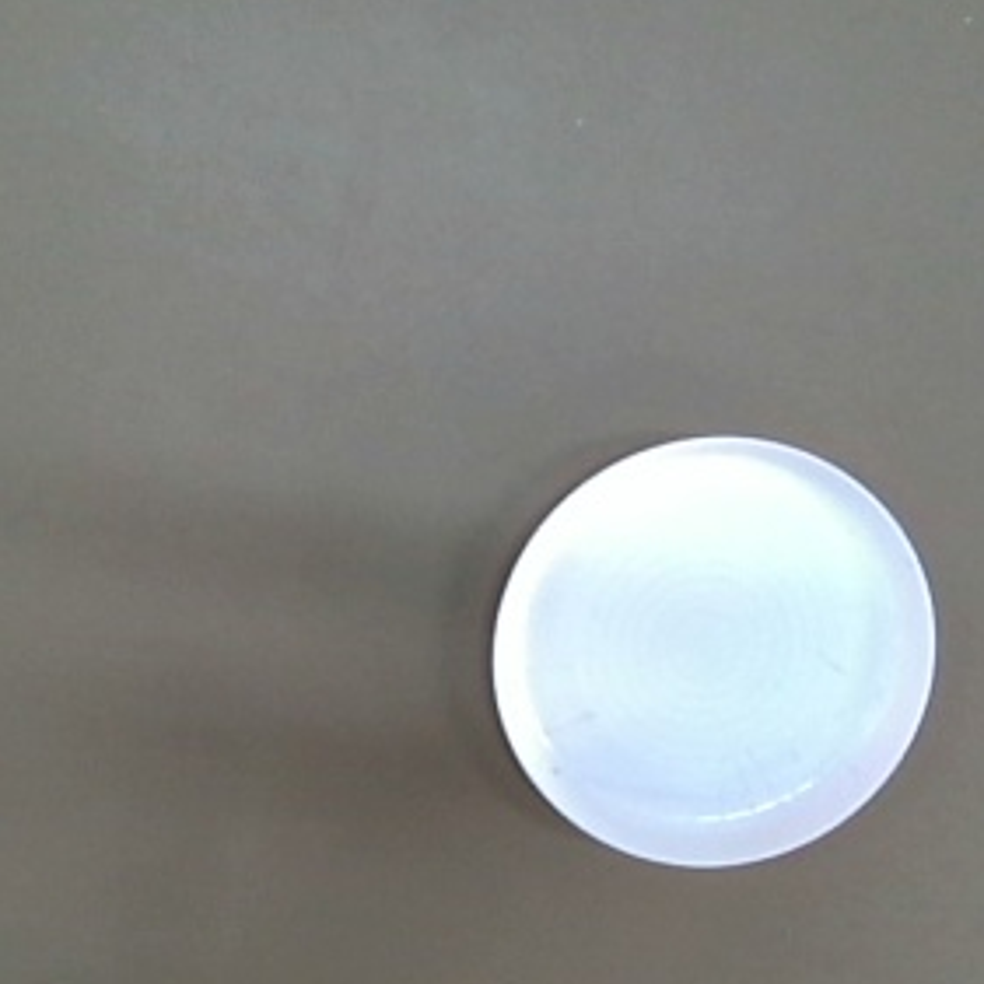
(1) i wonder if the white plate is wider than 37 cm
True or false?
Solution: False
